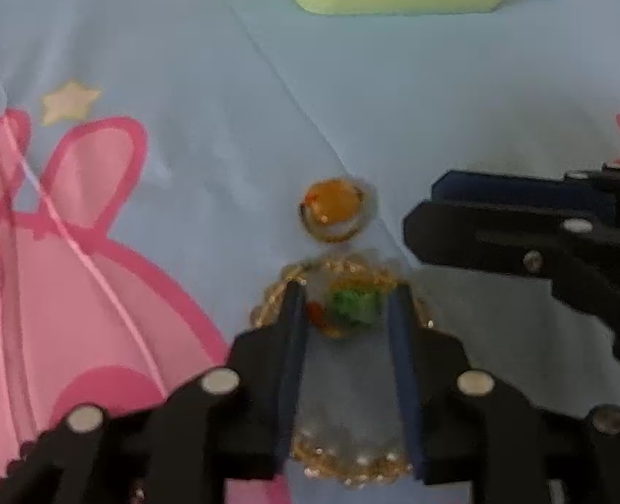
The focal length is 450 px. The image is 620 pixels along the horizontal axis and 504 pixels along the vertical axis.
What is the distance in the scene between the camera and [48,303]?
4.85 inches

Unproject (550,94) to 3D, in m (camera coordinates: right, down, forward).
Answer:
(0.122, -0.078, 0.194)

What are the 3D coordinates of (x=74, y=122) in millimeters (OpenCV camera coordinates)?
(-97, -50, 160)

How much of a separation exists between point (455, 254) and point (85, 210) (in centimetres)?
11.9

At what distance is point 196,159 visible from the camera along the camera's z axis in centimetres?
15.5

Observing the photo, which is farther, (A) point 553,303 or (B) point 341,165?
(B) point 341,165

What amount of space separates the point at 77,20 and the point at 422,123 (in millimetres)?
189

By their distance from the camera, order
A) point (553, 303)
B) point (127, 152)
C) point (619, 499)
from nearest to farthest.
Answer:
point (619, 499)
point (553, 303)
point (127, 152)

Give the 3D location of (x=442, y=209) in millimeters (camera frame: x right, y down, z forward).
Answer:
(34, -10, 111)

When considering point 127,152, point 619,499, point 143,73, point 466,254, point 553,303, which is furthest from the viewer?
point 143,73

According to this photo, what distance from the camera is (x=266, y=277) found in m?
0.135

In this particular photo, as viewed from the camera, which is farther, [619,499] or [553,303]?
[553,303]

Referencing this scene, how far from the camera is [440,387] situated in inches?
3.05

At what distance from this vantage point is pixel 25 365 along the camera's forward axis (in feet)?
0.370

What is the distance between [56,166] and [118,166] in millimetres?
26

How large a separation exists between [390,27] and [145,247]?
6.51 inches

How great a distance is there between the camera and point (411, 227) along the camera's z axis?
0.119m

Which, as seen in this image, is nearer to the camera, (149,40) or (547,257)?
(547,257)

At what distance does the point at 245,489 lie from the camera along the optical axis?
104 millimetres

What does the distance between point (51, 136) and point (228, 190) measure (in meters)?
0.081

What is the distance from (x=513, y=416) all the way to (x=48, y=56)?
0.234m

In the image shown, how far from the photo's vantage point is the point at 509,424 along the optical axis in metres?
0.063

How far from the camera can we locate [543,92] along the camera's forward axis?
194 mm
